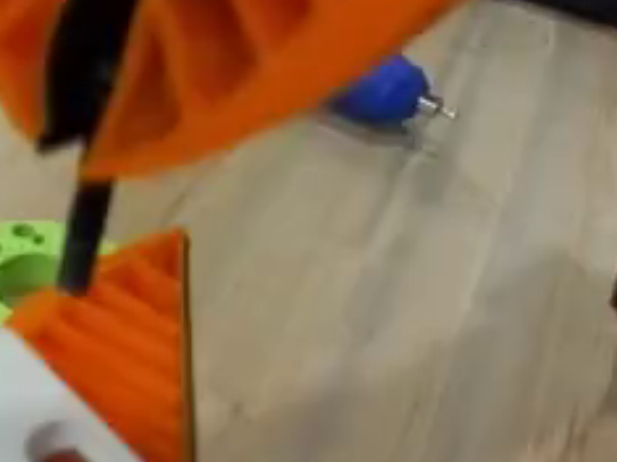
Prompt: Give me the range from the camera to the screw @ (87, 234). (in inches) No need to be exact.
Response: 6 in

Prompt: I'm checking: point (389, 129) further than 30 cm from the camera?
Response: yes

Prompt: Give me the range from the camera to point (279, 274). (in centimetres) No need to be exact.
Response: 46 cm

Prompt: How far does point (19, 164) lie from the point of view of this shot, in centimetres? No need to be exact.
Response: 49 cm

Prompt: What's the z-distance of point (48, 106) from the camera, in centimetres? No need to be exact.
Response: 13 cm

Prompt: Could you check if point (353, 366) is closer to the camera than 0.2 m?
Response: no

